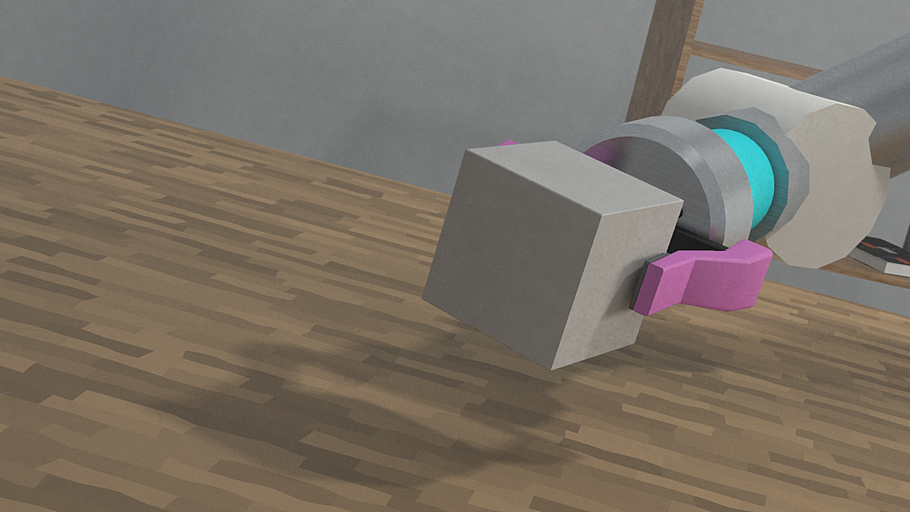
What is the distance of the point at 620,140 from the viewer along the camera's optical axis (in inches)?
23.54

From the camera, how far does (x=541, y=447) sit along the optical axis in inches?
22.99

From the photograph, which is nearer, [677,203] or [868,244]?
[677,203]

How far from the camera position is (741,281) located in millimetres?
556

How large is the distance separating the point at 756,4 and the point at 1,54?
80.01 inches

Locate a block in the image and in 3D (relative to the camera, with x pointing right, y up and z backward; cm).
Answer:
(547, 250), at (3.1, 0.2, -50.4)

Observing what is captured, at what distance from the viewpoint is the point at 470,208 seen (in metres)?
0.520

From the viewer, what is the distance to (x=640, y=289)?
0.526 metres

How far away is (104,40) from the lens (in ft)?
13.169

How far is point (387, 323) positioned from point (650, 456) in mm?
158

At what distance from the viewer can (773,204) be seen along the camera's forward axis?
691 mm

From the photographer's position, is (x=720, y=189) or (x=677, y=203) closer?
(x=677, y=203)

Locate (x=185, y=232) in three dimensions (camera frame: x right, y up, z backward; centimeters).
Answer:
(-14.1, 1.2, -79.0)

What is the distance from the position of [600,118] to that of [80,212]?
3.445 meters

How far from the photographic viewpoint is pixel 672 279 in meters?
0.533

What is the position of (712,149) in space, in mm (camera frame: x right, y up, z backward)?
(103, 42, -602)

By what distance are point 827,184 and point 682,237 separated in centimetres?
16.7

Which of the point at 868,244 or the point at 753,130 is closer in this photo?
the point at 753,130
